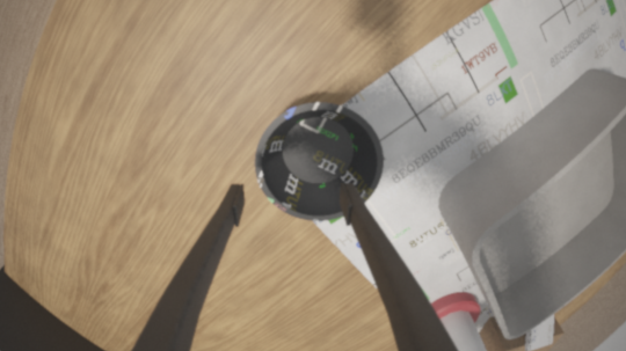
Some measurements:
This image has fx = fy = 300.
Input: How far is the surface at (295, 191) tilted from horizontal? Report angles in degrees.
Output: 64°
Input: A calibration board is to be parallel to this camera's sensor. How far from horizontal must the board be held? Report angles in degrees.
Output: 26°
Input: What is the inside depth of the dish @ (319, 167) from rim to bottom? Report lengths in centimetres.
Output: 3 cm
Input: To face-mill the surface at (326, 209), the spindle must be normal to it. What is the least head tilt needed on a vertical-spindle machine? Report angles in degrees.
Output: 73°
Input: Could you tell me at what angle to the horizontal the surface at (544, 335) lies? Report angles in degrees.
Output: 45°
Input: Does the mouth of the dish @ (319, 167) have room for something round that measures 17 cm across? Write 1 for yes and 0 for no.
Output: 0
